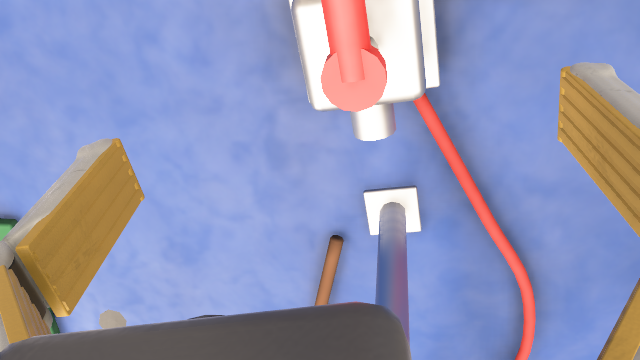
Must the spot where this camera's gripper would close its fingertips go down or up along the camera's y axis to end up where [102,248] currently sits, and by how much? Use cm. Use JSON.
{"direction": "down", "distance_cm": 3.4}

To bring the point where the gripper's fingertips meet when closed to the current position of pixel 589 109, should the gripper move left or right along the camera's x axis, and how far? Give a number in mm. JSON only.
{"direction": "right", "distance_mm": 67}

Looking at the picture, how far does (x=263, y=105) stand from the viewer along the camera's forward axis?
1.348ft

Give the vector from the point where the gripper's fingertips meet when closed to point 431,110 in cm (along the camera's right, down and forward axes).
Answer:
(7.4, -3.6, 20.2)

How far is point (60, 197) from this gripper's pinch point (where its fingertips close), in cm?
8.3

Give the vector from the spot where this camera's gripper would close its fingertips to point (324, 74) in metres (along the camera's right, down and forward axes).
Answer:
(-0.003, -0.037, 0.082)

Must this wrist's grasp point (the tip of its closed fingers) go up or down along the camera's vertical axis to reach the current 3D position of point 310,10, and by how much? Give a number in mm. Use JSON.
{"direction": "up", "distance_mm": 79}

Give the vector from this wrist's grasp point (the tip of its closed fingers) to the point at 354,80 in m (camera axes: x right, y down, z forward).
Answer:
(0.012, -0.034, 0.080)

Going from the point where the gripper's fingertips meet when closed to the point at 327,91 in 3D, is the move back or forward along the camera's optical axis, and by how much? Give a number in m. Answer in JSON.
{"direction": "forward", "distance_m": 0.086}

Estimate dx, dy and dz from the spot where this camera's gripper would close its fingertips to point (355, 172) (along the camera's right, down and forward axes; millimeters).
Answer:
(24, 7, 258)

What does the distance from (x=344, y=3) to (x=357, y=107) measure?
50 mm

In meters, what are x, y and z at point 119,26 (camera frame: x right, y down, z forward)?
(-0.149, -0.114, 0.394)

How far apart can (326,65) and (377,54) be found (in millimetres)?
25

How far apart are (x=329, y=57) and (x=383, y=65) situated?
26mm

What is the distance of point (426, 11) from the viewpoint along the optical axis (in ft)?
1.076

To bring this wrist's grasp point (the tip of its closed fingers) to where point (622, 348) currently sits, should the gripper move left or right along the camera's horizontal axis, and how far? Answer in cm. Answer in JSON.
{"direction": "right", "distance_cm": 3.8}

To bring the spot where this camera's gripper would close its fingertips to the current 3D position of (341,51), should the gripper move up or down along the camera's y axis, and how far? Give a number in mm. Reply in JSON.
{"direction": "up", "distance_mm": 46}

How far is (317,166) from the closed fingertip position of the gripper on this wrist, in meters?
0.260

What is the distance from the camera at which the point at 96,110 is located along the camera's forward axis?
431 millimetres

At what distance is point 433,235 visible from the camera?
0.451 meters
